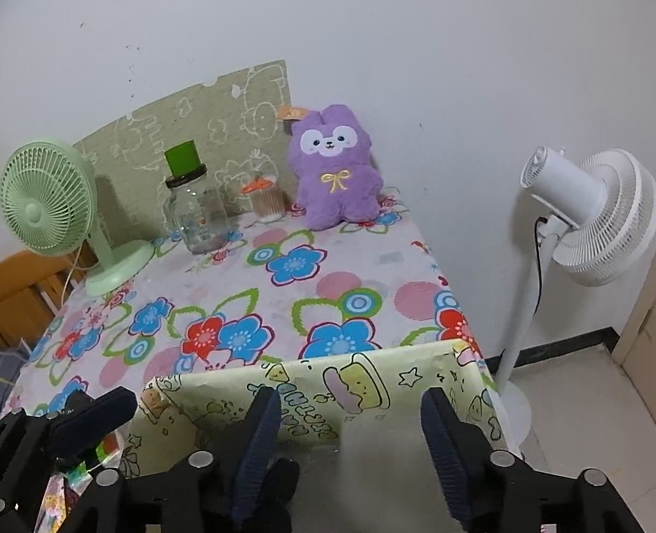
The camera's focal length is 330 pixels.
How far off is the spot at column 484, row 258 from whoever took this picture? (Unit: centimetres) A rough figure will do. 73 centimetres
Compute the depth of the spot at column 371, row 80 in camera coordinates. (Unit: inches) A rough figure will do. 21 inches
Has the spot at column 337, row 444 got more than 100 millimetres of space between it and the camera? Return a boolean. true
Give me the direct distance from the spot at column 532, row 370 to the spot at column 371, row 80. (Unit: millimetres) 1071 millimetres
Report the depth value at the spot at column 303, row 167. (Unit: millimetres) 509 millimetres
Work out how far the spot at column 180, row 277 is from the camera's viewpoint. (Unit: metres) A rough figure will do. 0.49 metres
